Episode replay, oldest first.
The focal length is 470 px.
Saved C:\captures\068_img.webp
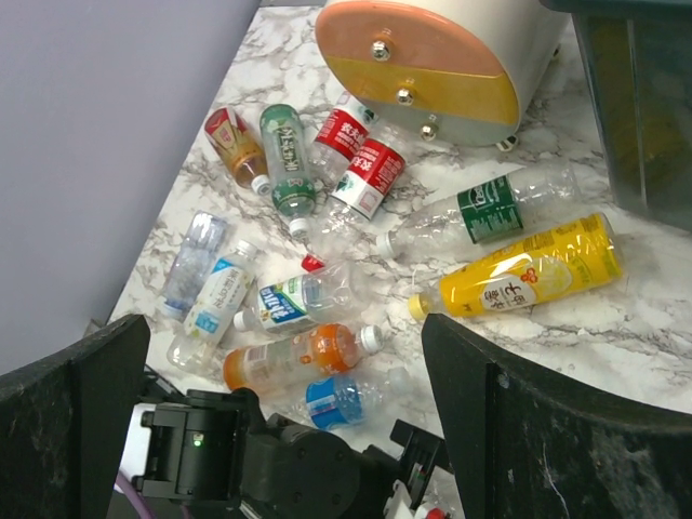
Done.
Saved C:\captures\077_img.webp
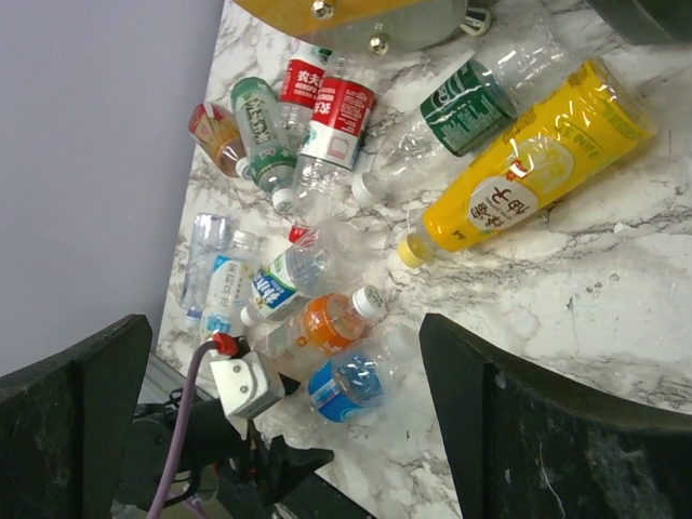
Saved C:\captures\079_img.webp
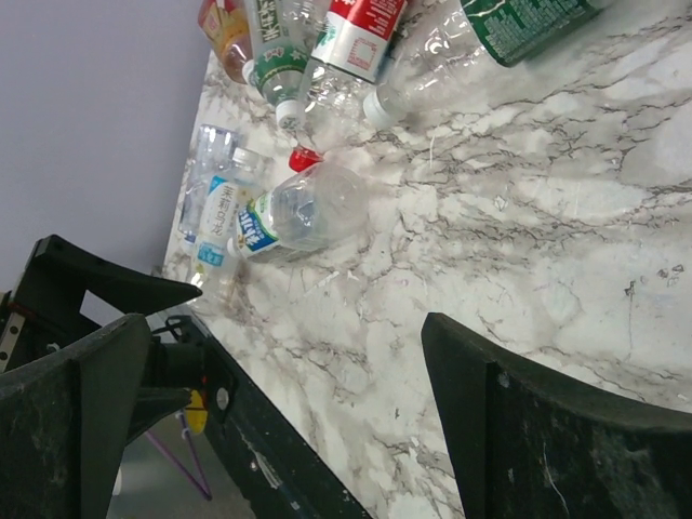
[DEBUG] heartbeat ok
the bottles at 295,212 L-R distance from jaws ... Right by 0.2 cm
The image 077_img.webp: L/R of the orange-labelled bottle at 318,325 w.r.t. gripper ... Right
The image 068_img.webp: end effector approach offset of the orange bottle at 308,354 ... 19.7 cm
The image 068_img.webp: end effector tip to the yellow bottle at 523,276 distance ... 38.6 cm
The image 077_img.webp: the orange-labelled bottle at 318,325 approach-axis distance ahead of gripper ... 17.6 cm
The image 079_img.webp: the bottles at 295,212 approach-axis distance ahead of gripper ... 21.7 cm
